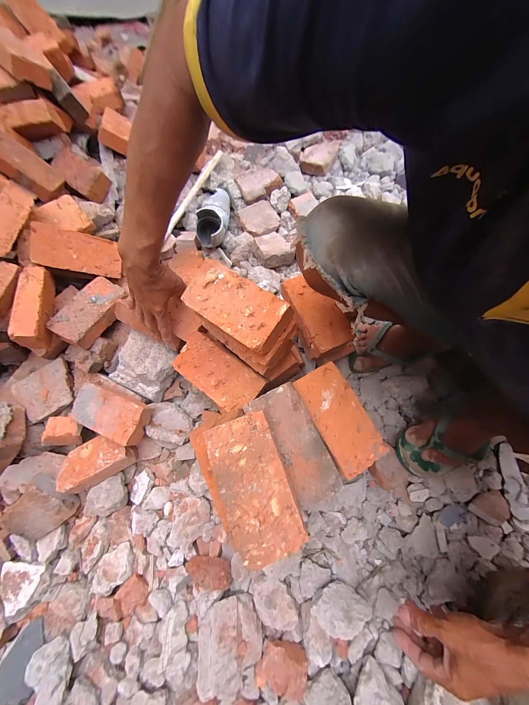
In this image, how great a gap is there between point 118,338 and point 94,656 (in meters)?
0.59

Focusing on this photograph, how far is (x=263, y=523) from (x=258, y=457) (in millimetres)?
68

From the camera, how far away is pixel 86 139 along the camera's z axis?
698 mm

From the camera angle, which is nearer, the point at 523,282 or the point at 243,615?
the point at 523,282

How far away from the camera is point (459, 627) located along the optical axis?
0.28m

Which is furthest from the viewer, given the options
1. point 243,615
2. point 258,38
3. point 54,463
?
point 54,463

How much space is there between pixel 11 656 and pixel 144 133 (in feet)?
2.65

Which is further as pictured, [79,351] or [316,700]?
[79,351]

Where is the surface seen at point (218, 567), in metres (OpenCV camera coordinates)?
(-0.083, 0.387, 0.443)

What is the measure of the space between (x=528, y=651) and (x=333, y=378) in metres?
0.33

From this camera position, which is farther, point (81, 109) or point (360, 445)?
point (81, 109)

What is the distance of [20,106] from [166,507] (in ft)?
2.98

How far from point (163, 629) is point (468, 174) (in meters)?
0.73

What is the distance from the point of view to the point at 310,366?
0.55 m

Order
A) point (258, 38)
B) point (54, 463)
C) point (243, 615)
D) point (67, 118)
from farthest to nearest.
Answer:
point (67, 118) > point (54, 463) > point (243, 615) > point (258, 38)

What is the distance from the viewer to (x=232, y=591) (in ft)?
1.53

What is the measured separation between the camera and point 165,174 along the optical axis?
0.27 metres

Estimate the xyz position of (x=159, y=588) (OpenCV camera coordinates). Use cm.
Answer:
(-19.8, 44.4, 46.4)

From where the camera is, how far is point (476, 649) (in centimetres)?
26.1

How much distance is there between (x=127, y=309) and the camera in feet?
1.63

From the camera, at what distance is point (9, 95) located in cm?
54.5

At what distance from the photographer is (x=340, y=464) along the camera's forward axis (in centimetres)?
35.7

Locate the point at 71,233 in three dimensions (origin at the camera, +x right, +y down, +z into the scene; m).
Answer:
(-0.388, -0.240, 0.495)
